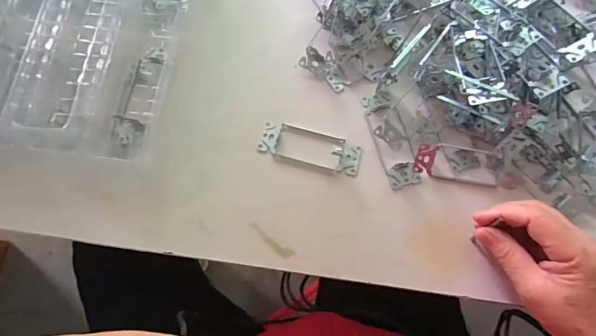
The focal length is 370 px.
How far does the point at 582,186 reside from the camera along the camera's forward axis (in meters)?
0.364

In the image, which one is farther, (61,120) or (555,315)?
(61,120)

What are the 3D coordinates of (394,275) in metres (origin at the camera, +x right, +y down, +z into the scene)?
(0.092, 0.102, 0.358)

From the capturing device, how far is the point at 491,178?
1.241ft

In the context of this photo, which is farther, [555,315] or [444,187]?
[444,187]

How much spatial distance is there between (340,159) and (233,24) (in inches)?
7.54

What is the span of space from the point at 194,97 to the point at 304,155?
0.130 meters

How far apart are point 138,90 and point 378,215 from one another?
27.1 cm

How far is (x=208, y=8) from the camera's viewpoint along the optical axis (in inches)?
15.88

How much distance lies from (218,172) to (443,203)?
23.2cm

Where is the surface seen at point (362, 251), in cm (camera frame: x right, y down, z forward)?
(6.3, 8.1, 36.4)

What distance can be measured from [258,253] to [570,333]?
268 mm

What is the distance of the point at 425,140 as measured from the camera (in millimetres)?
385

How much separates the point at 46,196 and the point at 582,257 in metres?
0.504

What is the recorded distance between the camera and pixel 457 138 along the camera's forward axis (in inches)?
15.28

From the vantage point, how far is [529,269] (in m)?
0.313

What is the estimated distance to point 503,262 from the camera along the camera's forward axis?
326 millimetres

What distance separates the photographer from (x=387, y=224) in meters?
0.371

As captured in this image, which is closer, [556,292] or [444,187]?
[556,292]

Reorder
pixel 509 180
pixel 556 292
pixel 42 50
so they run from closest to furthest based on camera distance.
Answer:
pixel 556 292
pixel 42 50
pixel 509 180

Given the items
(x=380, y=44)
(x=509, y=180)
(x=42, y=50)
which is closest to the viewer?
(x=42, y=50)

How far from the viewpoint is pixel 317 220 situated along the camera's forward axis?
0.371m

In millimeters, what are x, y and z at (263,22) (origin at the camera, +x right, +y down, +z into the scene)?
(-39, -165, 414)
